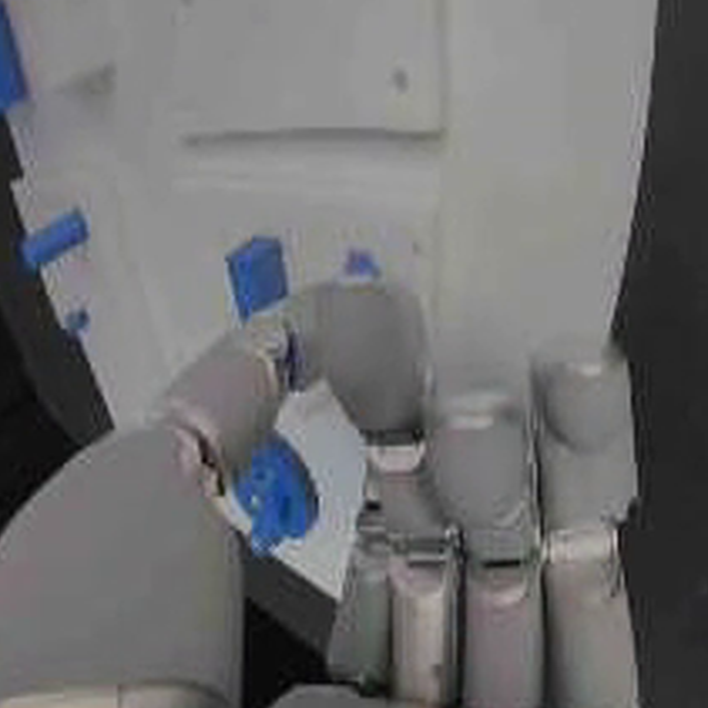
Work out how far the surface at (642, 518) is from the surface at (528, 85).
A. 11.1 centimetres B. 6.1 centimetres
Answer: A
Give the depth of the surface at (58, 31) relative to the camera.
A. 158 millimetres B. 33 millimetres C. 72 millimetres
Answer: A
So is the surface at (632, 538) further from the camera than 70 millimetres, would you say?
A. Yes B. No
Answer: A
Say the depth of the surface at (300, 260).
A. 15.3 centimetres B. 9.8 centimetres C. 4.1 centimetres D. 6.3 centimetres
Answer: A
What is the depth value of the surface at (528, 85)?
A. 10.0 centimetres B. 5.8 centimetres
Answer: A
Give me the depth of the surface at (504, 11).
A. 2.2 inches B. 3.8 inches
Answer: B
